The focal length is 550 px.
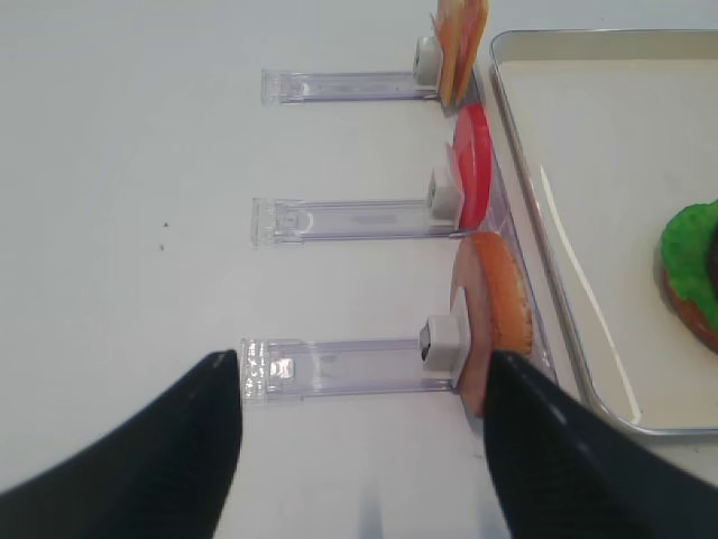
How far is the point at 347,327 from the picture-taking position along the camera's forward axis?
0.35 meters

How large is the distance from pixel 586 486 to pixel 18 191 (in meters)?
0.44

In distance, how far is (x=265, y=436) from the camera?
309 millimetres

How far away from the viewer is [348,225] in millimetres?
398

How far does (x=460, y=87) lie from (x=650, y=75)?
0.19 metres

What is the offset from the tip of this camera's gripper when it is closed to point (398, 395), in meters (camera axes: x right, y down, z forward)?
(0.022, 0.061, 0.203)

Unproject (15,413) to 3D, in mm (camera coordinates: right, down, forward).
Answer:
(-195, 95, 313)

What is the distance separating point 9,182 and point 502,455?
0.43 meters

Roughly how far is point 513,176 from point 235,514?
30.1 centimetres

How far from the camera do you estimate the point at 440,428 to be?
313 mm

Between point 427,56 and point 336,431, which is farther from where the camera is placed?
point 427,56

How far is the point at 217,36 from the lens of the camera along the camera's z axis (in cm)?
52.8

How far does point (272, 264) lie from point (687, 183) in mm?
320

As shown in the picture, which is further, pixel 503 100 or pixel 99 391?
pixel 503 100

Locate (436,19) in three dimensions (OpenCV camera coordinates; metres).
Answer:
(0.063, -0.184, 0.452)

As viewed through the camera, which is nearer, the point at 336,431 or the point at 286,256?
the point at 336,431

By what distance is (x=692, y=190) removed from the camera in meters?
0.42

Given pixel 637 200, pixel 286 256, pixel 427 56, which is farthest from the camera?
pixel 427 56

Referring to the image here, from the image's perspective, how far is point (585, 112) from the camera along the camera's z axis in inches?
18.61

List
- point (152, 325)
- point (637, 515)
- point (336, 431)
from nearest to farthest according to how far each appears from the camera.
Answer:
1. point (637, 515)
2. point (336, 431)
3. point (152, 325)

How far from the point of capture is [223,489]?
0.11 m

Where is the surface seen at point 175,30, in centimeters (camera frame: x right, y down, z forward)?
(-17.7, -20.5, 53.2)

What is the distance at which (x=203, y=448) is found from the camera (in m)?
0.10

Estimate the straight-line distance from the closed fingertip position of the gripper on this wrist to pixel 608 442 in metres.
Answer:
0.05

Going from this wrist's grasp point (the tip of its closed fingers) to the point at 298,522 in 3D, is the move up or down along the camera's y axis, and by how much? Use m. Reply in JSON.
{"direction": "down", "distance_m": 0.114}

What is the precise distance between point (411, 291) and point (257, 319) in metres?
0.10

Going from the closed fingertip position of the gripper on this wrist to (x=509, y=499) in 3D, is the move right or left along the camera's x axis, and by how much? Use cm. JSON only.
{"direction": "right", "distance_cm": 2.7}
